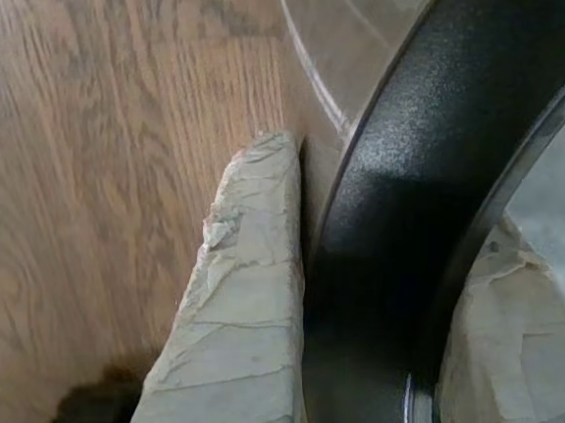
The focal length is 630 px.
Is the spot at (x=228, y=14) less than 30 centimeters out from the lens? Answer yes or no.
no
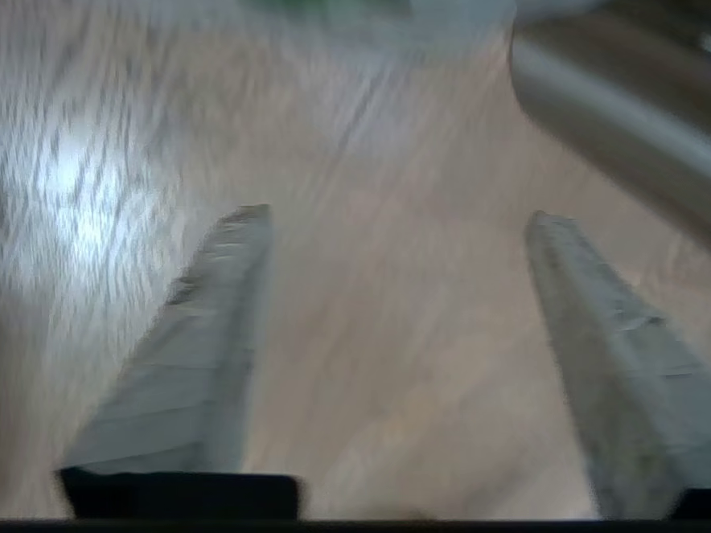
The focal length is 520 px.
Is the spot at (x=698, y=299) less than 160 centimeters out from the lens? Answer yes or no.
yes
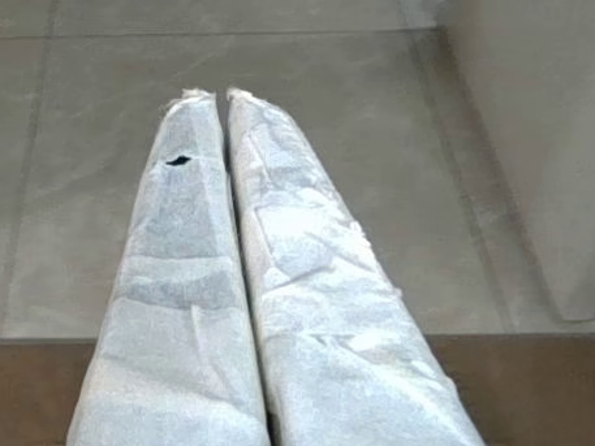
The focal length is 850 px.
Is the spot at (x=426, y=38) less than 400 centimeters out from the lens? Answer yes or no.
yes
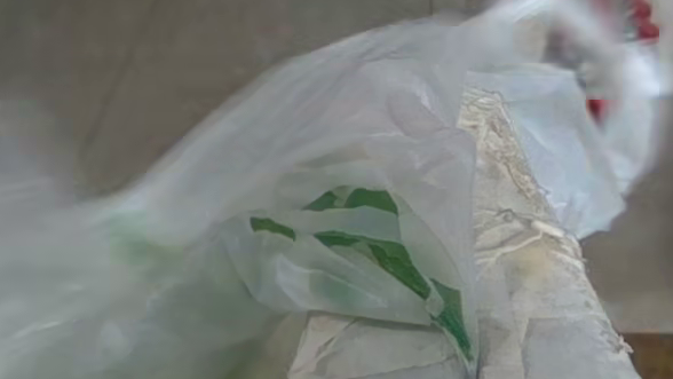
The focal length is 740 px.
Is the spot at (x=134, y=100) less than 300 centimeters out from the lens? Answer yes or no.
yes
